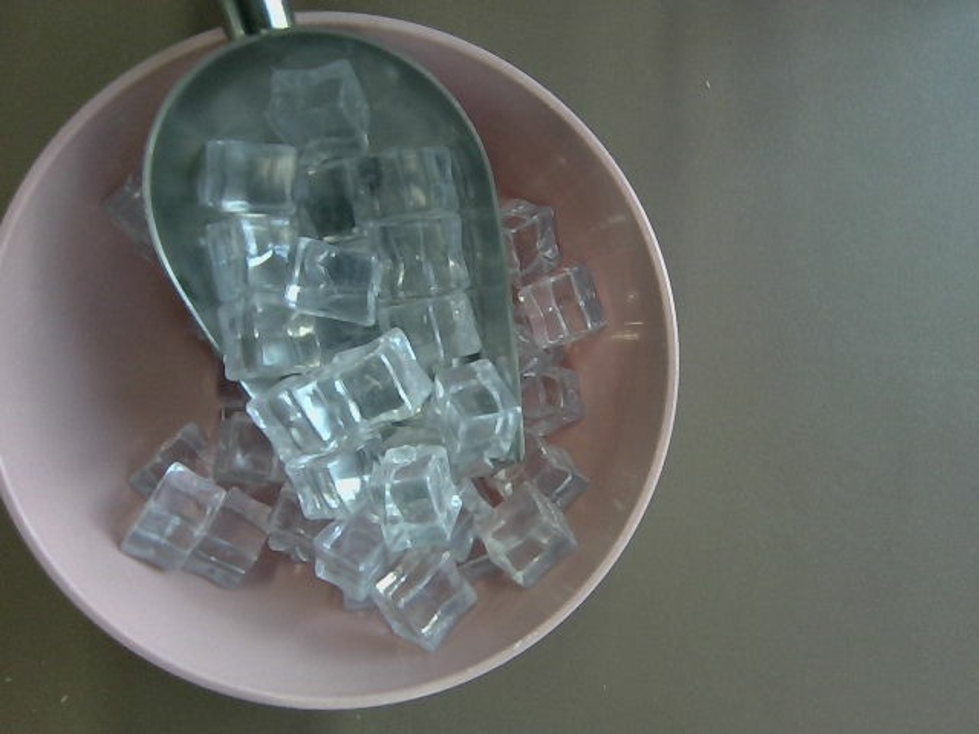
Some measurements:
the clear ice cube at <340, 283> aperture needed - 3 centimeters
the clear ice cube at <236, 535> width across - 2 centimeters
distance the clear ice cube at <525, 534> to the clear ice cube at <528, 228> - 11 centimeters
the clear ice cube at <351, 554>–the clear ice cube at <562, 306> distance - 11 centimeters
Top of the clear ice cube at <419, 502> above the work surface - 9 centimeters
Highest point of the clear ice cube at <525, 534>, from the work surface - 8 centimeters
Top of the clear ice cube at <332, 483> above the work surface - 9 centimeters
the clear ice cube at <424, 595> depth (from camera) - 23 centimeters
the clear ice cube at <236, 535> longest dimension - 3 centimeters
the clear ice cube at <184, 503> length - 3 centimeters
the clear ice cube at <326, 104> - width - 3 centimeters
